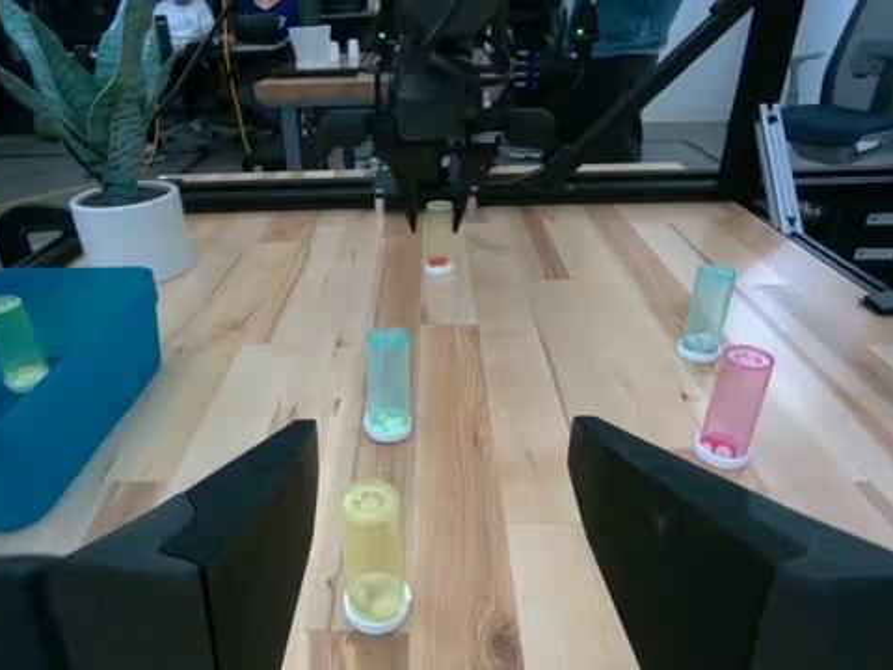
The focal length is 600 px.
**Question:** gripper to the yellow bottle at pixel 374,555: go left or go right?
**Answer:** left

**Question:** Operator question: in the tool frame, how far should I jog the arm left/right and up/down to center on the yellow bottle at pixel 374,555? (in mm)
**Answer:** left: 18, down: 97

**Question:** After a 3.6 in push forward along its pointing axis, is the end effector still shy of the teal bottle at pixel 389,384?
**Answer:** Yes.

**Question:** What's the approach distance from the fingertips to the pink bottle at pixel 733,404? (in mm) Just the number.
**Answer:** 183

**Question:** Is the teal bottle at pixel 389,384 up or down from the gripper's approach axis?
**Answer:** down

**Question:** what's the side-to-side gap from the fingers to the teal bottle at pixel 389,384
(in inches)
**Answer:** left: 0.6

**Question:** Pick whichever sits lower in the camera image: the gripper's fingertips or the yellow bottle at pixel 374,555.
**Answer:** The yellow bottle at pixel 374,555.

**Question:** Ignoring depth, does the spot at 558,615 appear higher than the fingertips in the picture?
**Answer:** No.

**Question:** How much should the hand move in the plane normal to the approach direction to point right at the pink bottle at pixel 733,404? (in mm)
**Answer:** right: 164, down: 80

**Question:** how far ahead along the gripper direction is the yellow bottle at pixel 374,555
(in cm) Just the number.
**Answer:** 8.8

